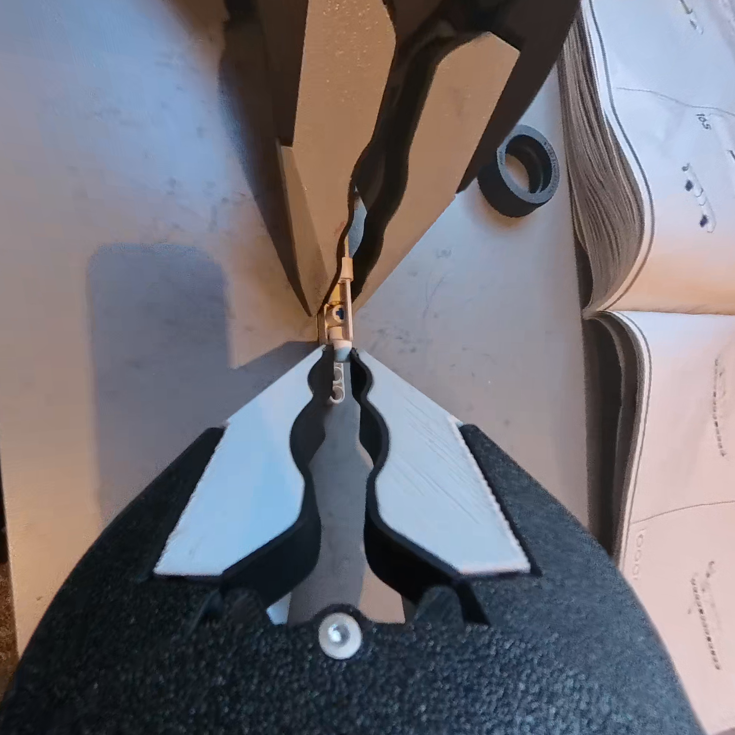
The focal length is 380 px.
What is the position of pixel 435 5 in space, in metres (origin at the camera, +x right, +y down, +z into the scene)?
(0.020, -0.108, 0.124)

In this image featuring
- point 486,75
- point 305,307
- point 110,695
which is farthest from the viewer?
point 305,307

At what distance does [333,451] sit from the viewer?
16.3cm

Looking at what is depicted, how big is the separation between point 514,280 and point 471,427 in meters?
0.142

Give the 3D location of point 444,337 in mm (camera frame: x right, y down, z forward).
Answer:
(38, -14, 193)

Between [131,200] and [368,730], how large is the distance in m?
0.172

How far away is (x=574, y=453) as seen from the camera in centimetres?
21.8

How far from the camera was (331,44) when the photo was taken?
0.105 metres

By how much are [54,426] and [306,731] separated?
133 millimetres

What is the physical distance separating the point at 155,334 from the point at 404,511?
0.118 m

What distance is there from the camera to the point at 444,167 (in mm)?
134

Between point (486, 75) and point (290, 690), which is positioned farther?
point (486, 75)

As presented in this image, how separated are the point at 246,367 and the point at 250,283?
35 millimetres

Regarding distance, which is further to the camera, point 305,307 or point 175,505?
point 305,307

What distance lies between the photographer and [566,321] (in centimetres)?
22.7

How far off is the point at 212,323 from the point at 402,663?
0.441 ft

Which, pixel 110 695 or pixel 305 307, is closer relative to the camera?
pixel 110 695

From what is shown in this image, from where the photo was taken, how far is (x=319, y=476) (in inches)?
6.25

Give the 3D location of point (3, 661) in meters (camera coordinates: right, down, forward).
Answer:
(-0.625, 0.508, 0.578)

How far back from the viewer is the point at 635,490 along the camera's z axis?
0.203 m

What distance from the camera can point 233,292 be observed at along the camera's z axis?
15.5 centimetres

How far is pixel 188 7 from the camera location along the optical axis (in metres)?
0.162

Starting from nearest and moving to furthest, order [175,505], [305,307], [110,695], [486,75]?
[110,695]
[175,505]
[486,75]
[305,307]
